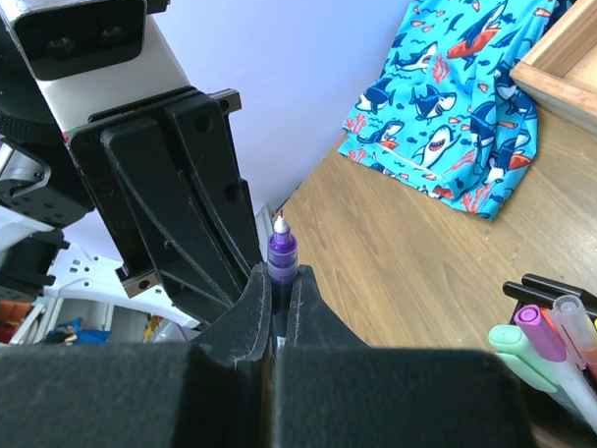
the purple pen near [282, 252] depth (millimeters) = 115
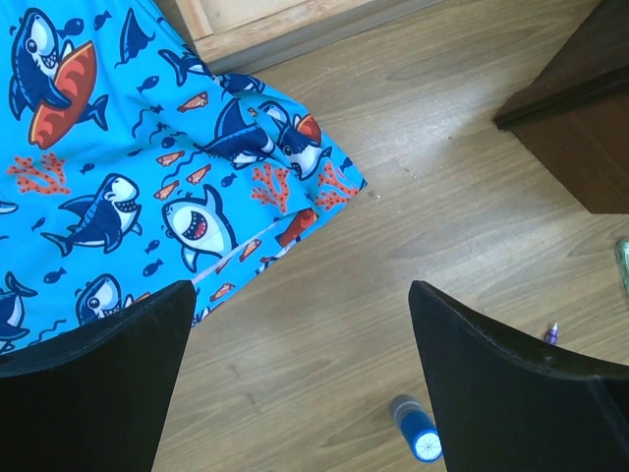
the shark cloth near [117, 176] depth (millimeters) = 315
